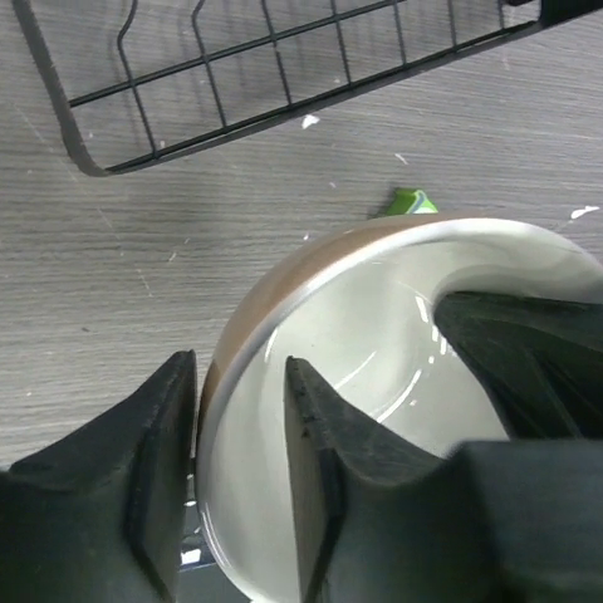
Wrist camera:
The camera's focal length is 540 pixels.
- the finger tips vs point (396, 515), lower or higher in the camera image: higher
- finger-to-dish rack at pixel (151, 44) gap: 18 cm
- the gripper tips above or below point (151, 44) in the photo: below
